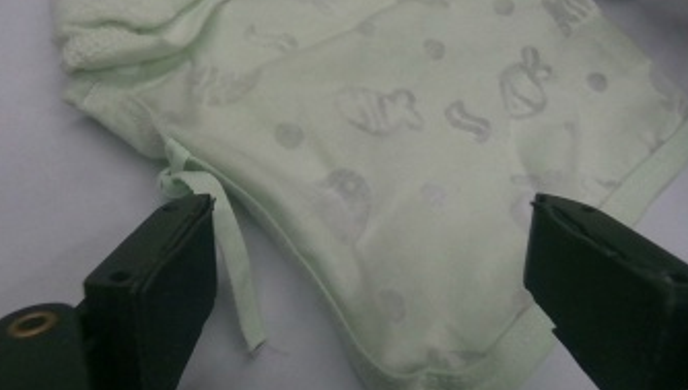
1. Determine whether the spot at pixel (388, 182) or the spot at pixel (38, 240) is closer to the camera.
The spot at pixel (38, 240)
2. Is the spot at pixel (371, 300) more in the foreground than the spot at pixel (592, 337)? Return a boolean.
False
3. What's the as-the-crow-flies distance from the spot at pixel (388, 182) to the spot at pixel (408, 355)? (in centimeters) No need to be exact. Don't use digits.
Five centimetres
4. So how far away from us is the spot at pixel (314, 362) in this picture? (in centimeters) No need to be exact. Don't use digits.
Eleven centimetres
